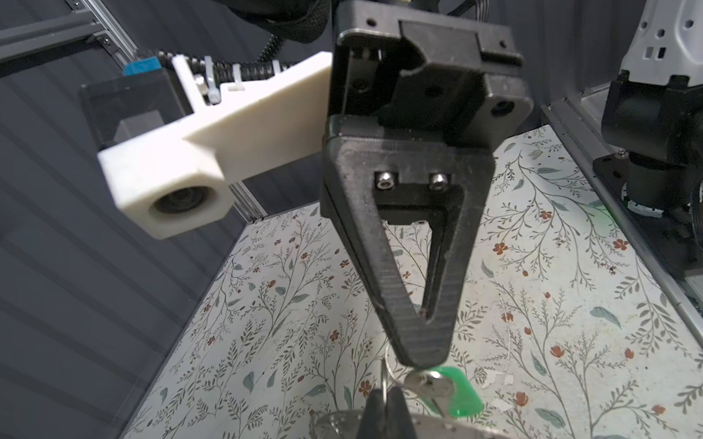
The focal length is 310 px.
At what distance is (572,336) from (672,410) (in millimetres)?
82

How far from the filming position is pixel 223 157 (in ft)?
0.41

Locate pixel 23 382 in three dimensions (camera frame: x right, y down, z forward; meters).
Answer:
(-0.423, 0.200, 0.450)

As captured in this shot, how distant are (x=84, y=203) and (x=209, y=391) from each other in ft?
1.16

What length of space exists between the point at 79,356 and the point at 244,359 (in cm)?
24.4

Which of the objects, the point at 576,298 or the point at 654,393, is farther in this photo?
the point at 576,298

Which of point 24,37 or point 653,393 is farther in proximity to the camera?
point 24,37

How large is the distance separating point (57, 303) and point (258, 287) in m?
0.27

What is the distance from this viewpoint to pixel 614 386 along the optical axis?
0.24 metres

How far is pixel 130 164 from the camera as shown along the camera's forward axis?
10.6 cm

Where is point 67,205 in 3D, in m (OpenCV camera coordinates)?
(-0.438, -0.020, 0.539)

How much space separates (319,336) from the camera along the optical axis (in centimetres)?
44.0

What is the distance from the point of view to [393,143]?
114 millimetres

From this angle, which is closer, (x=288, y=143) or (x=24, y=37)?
(x=288, y=143)

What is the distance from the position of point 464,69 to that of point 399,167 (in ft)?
0.12

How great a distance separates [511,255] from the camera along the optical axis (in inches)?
14.92

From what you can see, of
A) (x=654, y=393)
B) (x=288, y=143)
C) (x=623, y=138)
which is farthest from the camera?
(x=623, y=138)

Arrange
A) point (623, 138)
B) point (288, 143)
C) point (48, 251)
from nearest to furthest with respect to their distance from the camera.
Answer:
point (288, 143) < point (623, 138) < point (48, 251)

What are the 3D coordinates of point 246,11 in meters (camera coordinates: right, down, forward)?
(-0.050, -0.096, 0.163)

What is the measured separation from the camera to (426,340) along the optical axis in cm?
10.6

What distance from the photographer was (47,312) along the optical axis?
0.49 metres

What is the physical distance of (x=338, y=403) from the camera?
0.36 meters
